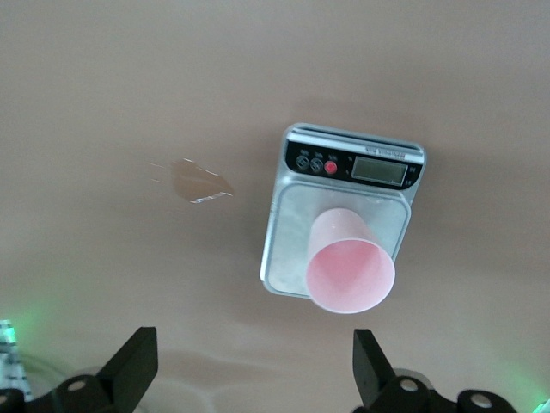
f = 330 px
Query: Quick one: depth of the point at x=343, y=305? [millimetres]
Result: 300
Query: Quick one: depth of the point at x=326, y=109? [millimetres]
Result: 338
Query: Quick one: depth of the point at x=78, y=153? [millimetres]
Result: 368
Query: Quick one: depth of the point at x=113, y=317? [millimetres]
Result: 475
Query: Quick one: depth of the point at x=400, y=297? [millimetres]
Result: 439
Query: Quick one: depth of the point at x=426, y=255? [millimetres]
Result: 409
